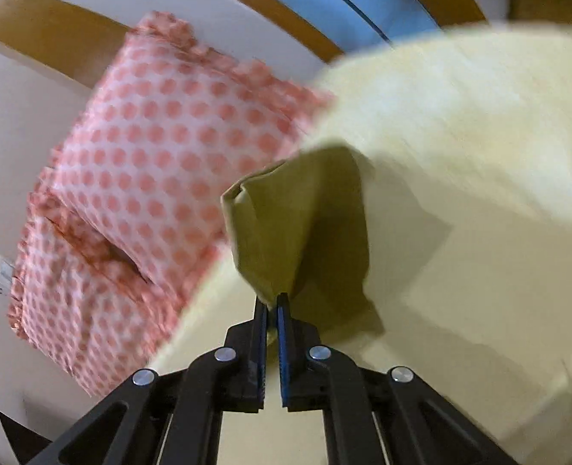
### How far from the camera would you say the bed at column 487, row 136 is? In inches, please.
4.7 inches

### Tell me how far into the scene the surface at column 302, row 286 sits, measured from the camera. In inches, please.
7.8 inches

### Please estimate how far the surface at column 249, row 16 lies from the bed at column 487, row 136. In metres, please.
0.554 metres

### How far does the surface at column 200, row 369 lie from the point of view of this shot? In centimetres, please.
6.4 centimetres

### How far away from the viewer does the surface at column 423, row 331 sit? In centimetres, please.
10.8 centimetres

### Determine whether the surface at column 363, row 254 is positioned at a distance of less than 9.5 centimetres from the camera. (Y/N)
N

